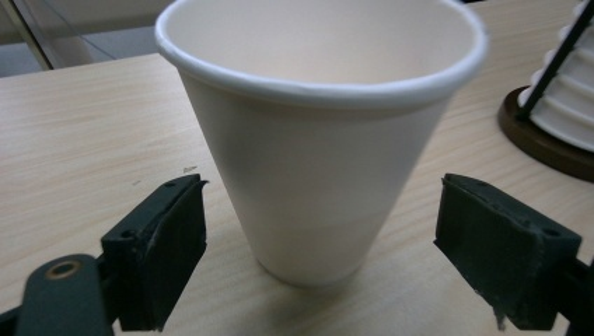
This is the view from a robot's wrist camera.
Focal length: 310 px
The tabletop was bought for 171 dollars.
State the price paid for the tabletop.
The tabletop was bought for 171 dollars.

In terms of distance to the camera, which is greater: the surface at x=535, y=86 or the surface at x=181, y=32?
the surface at x=535, y=86

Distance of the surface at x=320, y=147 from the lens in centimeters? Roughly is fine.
around 7 cm

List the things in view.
White cup, two black gripper fingers, wood-grain tabletop, white stacked items on a brown base

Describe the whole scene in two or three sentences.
An empty-looking white cup stands upright on a pale wood-grain tabletop, with a black gripper finger on either side of it. At the right edge, a stack of white ribbed items sits on a round dark brown base with a black rod. The background at the top left is greyish and blurry.

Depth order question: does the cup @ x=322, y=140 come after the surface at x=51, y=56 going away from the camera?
no

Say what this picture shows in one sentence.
A white cup stands on a light wood-grain surface between two dark gripper fingers.

